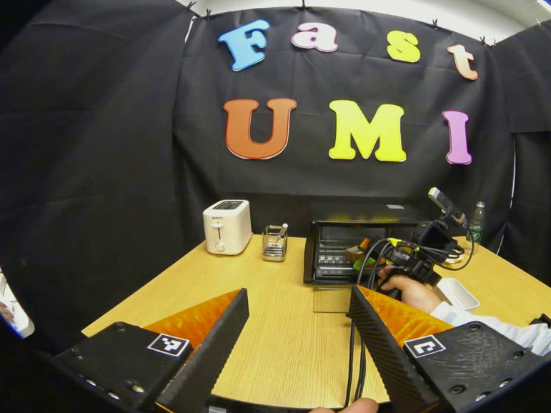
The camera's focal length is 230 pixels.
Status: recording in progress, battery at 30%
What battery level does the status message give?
30%
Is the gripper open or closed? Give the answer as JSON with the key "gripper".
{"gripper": "open"}
distance from the white tray at 457,292 to the spot at 477,222?
~14.3 inches
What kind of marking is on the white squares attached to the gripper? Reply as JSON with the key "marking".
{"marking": "black and white square marker pattern"}
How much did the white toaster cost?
The photo can't show that.
